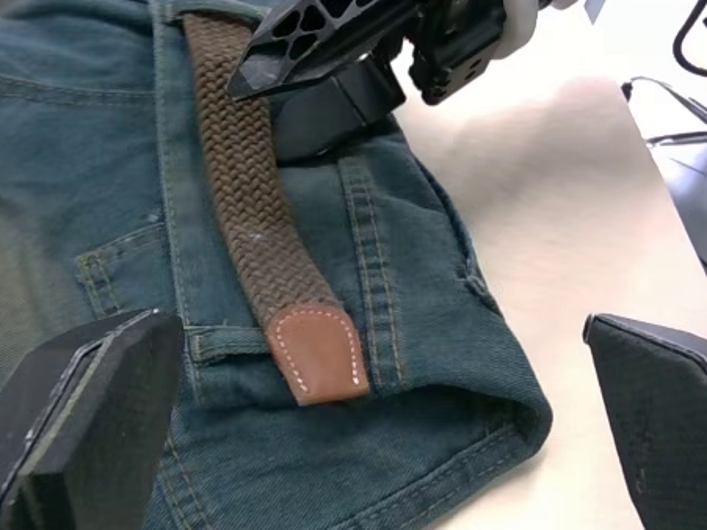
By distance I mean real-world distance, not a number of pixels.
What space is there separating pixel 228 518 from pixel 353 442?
0.158ft

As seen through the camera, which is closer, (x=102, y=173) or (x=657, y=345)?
(x=657, y=345)

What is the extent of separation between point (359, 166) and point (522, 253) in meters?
0.086

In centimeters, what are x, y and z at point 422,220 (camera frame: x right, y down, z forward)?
(2.9, -1.9, 26.9)

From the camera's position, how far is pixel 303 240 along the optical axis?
24.9 centimetres

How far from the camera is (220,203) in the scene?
0.822ft

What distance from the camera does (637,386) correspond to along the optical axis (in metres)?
0.086

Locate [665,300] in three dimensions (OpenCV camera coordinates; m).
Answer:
(0.145, 0.017, 0.288)

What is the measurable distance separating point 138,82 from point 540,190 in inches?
8.13

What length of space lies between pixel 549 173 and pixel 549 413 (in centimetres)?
15.7

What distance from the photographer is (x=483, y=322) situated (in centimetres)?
23.7

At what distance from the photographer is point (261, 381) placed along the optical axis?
0.214 m

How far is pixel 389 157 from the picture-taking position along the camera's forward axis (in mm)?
283

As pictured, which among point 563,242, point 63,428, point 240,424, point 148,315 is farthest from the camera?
point 563,242

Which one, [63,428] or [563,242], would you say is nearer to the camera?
[63,428]

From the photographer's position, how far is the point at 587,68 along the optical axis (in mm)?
406

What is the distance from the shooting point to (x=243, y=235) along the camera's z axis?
0.242 m

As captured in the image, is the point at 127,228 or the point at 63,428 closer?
the point at 63,428

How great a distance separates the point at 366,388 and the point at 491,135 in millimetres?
190

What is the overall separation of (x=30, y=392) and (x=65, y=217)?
210 mm

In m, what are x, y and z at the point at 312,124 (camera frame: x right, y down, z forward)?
(-0.017, -0.059, 0.268)

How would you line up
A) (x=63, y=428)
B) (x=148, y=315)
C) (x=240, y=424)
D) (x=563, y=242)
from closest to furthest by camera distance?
(x=63, y=428), (x=148, y=315), (x=240, y=424), (x=563, y=242)

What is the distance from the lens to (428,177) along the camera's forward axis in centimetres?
28.8
